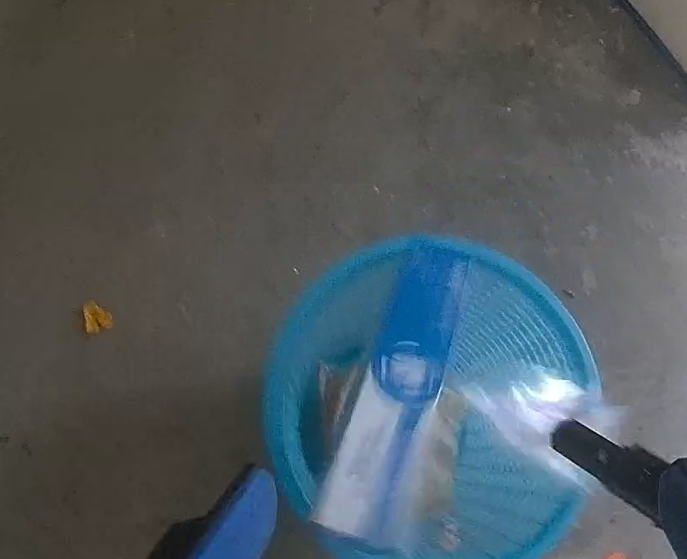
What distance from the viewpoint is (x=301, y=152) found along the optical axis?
639 mm

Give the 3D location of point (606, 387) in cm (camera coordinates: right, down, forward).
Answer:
(33.9, 13.9, 60.8)

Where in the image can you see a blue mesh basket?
(535,333)

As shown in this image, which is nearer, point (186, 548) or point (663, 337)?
point (186, 548)

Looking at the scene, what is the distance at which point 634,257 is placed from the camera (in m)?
0.683

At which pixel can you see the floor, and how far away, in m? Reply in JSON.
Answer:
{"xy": [96, 317], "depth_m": 0.535}

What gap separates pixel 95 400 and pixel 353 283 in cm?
32.7

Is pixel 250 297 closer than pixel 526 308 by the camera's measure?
No

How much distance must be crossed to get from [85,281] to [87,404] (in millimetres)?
134

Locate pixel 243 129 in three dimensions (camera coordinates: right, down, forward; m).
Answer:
(-0.131, -0.188, 0.636)

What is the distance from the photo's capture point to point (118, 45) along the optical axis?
65.0cm

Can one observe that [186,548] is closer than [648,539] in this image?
Yes

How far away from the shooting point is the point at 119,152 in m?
0.600

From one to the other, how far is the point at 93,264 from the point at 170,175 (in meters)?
0.137

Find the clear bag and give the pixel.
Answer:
(543, 406)

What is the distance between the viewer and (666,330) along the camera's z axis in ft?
2.148

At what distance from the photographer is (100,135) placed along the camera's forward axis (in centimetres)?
60.3

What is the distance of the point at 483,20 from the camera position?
2.573ft

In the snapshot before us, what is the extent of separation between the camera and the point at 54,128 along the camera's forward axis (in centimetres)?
59.6

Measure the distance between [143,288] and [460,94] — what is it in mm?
502
